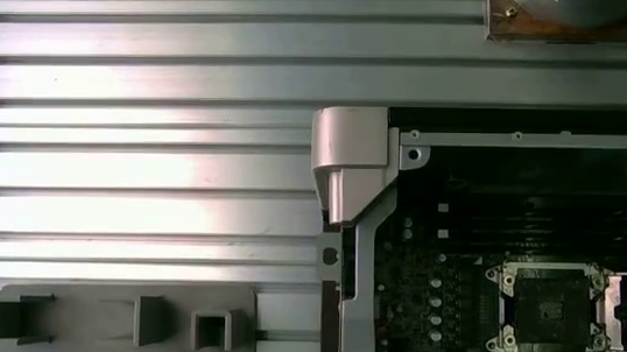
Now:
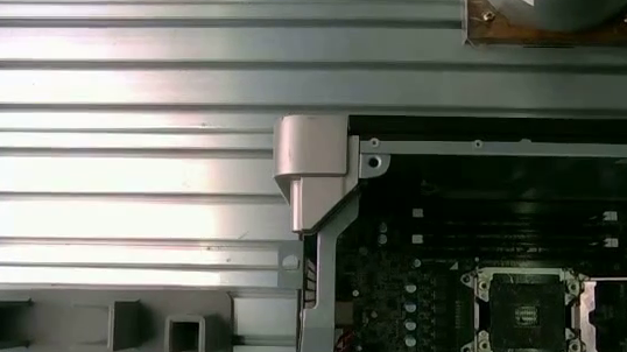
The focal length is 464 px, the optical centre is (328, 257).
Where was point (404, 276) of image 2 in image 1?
[429, 271]
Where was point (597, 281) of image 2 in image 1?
[622, 276]
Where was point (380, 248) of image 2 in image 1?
[405, 243]
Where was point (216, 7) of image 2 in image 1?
[237, 3]
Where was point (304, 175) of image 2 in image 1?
[345, 166]
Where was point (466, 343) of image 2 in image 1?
[491, 338]
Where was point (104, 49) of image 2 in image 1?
[125, 44]
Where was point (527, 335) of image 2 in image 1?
[552, 329]
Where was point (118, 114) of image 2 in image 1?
[140, 110]
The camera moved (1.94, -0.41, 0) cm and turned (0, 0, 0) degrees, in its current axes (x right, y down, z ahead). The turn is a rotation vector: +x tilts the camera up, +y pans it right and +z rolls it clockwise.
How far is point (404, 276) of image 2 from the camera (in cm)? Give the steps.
Match in image 1: (429, 271)
Lens distortion: small
Corrected for the turn = (429, 271) rotated by (0, 0, 0) degrees = (429, 271)
Parallax in x = 429 - 404 = 25 px
Pixels from centre = 429 - 328 = 101 px
Depth = (focal length * move right - pixels from centre * move ahead) / parallax = (464 * 1.94 - 101 * 0) / 25 = (900.16 - 0) / 25 = 900.16 / 25 = 36.0 cm
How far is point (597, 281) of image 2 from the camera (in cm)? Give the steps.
Match in image 1: (622, 276)
Lens distortion: small
Corrected for the turn = (622, 276) rotated by (0, 0, 0) degrees = (622, 276)
Parallax in x = 622 - 597 = 25 px
Pixels from centre = 622 - 328 = 294 px
Depth = (focal length * move right - pixels from centre * move ahead) / parallax = (464 * 1.94 - 294 * 0) / 25 = (900.16 - 0) / 25 = 900.16 / 25 = 36.0 cm
